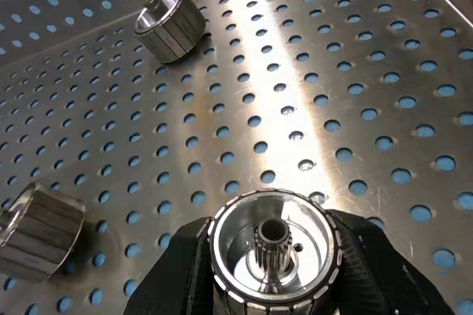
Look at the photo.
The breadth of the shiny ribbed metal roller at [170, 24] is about four centimetres.
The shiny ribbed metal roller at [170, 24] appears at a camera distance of nineteen centimetres.
